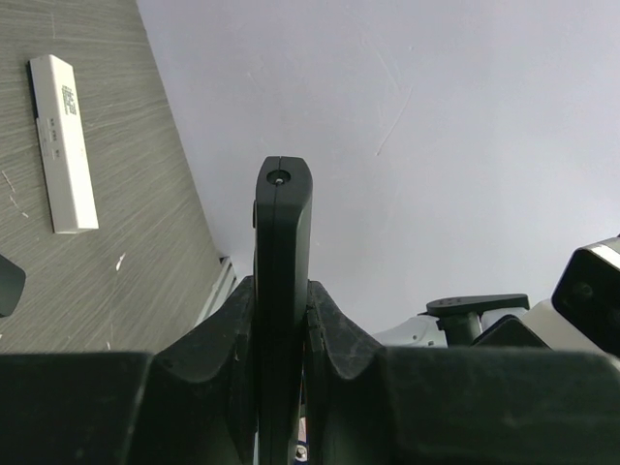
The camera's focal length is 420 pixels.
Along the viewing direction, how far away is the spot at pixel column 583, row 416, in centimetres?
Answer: About 3.2 cm.
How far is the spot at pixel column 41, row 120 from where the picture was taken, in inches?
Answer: Roughly 13.4 in from the viewpoint.
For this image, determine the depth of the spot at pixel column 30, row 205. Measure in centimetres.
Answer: 32.0 cm or so.
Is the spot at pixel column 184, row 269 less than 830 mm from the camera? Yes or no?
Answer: Yes
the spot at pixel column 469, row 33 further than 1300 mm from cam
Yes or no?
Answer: No
